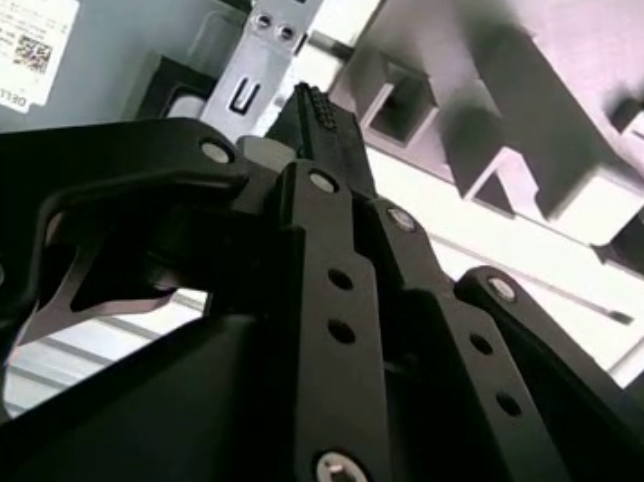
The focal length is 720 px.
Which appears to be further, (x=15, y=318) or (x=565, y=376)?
(x=565, y=376)

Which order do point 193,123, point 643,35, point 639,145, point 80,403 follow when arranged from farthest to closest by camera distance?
point 639,145
point 643,35
point 193,123
point 80,403

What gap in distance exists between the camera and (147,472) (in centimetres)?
6.7

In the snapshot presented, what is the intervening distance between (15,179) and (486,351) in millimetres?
67

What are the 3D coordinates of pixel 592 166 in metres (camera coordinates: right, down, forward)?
(0.093, -0.026, 0.253)

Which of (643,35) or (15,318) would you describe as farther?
(643,35)

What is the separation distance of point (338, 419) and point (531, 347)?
0.165 feet

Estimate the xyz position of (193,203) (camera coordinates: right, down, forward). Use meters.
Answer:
(-0.020, -0.006, 0.112)

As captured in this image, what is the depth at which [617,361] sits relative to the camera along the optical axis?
1.715 ft

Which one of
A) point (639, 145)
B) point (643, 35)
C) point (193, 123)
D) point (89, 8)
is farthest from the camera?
point (639, 145)

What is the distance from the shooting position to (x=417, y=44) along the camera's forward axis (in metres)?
0.368

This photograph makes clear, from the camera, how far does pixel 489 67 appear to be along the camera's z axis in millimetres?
370

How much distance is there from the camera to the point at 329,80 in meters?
0.385

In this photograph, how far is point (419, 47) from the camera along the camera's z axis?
0.369 m

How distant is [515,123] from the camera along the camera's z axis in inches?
12.83

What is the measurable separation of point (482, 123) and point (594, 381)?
293 millimetres

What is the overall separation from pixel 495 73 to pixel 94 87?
0.223 m

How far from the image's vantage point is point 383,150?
413 millimetres

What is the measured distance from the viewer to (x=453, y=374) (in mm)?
93

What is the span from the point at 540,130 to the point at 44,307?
0.247 metres

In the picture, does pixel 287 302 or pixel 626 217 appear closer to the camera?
pixel 287 302

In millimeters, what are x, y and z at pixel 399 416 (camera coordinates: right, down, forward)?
(9, 21, 92)

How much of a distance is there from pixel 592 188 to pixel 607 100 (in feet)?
0.523
